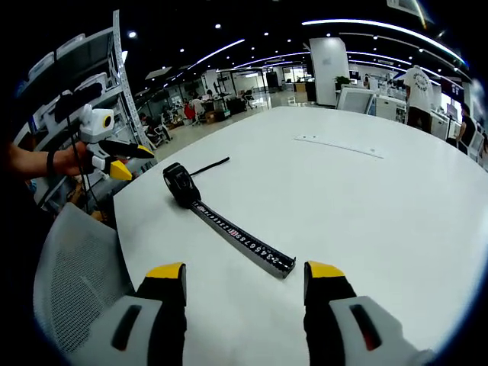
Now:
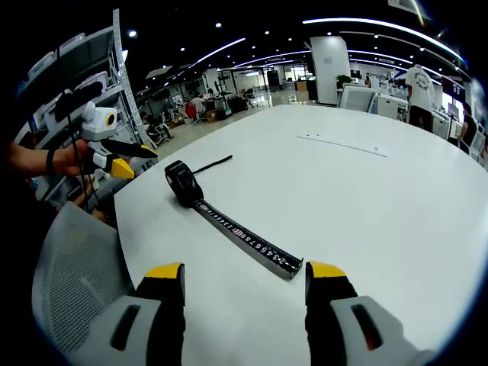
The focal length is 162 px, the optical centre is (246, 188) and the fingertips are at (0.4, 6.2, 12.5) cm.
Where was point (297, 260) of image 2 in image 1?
[290, 259]
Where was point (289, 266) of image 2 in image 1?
[282, 265]
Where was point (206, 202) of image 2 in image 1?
[203, 203]
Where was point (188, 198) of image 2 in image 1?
[186, 199]
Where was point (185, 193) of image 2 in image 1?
[183, 194]
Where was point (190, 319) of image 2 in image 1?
[191, 319]
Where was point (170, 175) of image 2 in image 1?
[168, 177]
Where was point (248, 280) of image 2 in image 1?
[243, 279]
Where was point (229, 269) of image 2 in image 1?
[224, 268]
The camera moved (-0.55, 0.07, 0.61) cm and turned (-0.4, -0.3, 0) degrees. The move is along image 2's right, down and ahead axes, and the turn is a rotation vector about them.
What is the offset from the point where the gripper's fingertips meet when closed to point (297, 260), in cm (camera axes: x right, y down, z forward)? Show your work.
Match in image 1: (290, 259)
Lens distortion: too large to triangulate
Depth ≈ 17.5 cm
Right of the camera ≈ 6.2 cm
Down from the camera ≈ 8.7 cm
Offset = (right, down, depth) - fingertips = (6.2, 8.7, 17.5) - (0.4, 6.2, 12.5) = (5.8, 2.5, 5.0) cm
If I closed now, would that point be between the fingertips? no
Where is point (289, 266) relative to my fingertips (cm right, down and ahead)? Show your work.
Match in image 1: (282, 265)
Lens distortion: too large to triangulate
Depth ≈ 17.2 cm
Right of the camera ≈ 5.1 cm
Down from the camera ≈ 9.2 cm
Offset = (right, down, depth) - fingertips = (5.1, 9.2, 17.2) - (0.4, 6.2, 12.5) = (4.7, 3.0, 4.7) cm
If I closed now, would that point be between the fingertips? no
